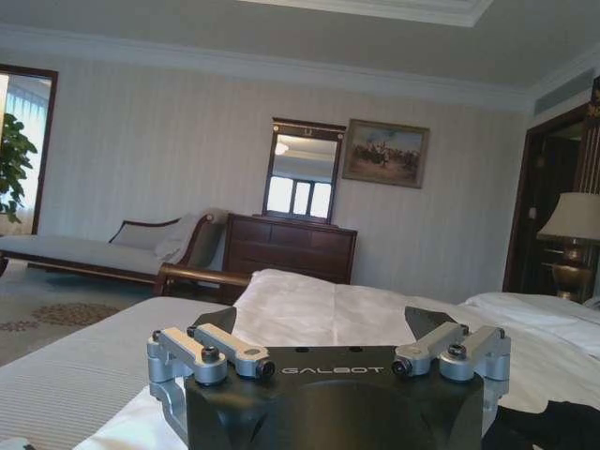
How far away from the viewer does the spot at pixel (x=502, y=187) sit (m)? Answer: ~3.626 m
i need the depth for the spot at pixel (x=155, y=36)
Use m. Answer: ~3.501 m
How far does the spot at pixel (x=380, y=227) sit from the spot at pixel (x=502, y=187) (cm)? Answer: ~125.9 cm
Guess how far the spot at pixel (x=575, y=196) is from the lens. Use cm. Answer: ~233.9 cm
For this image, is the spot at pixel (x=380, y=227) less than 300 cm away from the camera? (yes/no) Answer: No
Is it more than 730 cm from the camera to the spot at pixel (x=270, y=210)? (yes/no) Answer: No
